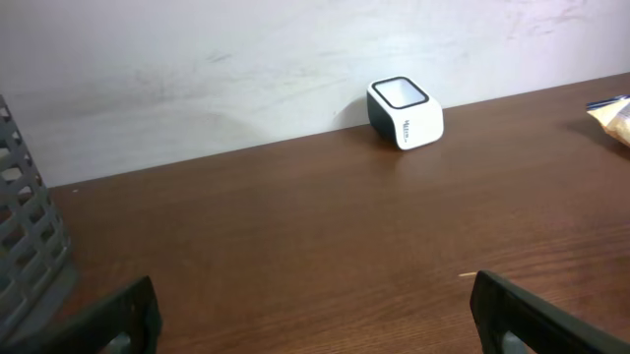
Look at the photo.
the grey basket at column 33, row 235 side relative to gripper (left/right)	left
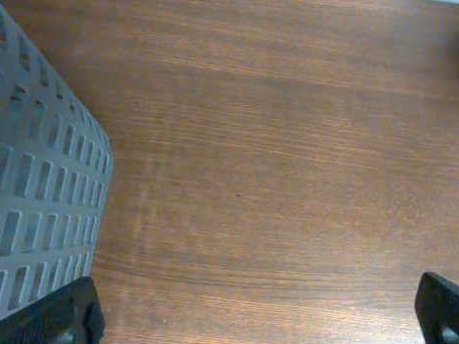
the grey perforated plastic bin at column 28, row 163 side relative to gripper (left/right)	left
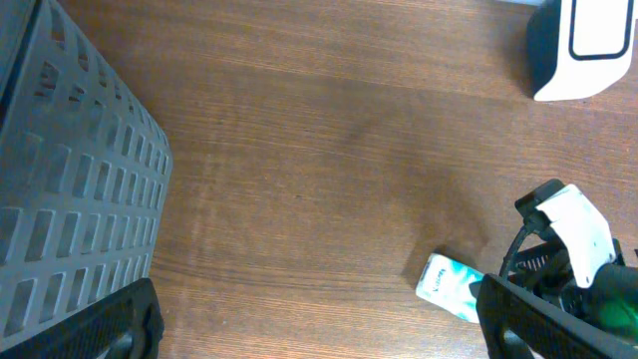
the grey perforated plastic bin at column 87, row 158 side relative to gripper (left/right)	left
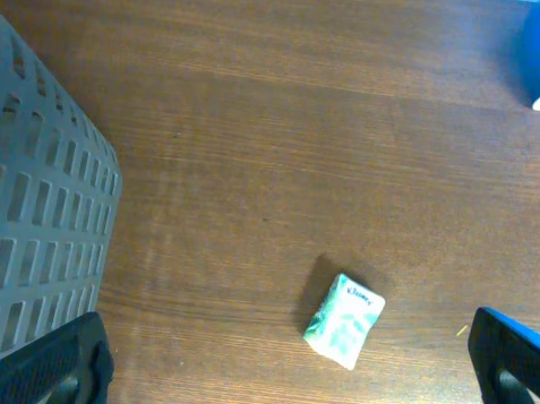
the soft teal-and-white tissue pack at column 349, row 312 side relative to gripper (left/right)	right
